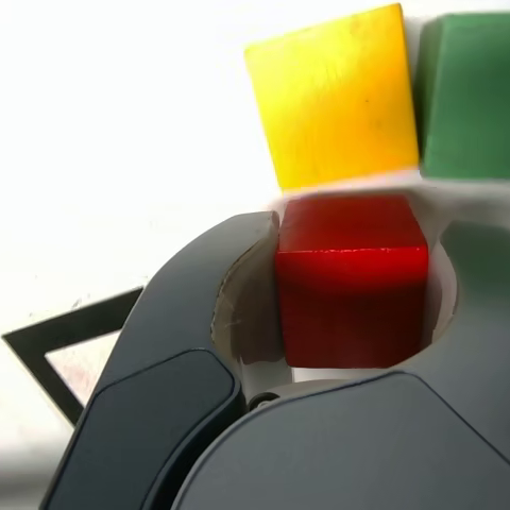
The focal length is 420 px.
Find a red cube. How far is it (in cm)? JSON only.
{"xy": [334, 276], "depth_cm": 11.2}
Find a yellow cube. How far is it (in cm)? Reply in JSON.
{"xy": [332, 85], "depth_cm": 10.6}
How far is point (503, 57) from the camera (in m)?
0.095
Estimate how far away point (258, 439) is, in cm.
5.7
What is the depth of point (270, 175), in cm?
16.0
